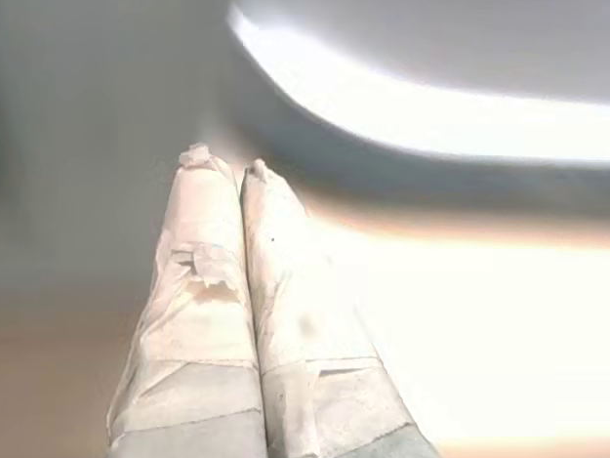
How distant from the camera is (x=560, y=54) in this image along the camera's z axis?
431 mm

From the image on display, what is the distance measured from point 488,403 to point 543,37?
249 mm

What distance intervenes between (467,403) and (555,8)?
0.927 ft

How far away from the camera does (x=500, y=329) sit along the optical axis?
320 mm

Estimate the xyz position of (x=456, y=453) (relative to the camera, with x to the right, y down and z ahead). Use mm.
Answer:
(62, 95, 284)

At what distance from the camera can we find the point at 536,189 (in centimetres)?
36.3

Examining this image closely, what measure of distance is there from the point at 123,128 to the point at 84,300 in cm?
8.7

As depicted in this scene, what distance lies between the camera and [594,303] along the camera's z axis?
0.343m

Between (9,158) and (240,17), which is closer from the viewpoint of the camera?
(9,158)

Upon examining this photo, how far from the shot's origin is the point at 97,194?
0.284 m

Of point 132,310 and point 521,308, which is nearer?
point 132,310

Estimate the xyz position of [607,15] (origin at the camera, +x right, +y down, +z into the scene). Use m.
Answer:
(0.193, -0.140, 0.456)

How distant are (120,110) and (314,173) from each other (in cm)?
10.1

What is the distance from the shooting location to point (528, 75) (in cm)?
41.5

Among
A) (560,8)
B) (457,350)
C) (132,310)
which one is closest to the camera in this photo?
(132,310)

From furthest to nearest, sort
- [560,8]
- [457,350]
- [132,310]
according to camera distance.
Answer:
[560,8] > [457,350] > [132,310]

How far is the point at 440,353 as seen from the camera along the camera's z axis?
30.5 centimetres

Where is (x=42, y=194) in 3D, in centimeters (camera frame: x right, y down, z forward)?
(-12.1, -1.6, 27.6)

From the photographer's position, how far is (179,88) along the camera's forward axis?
0.312 metres

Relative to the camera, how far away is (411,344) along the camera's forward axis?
30.2cm

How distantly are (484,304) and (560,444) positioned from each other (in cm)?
6.8

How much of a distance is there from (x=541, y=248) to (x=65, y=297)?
23.7 centimetres

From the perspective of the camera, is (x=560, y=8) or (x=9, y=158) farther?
(x=560, y=8)
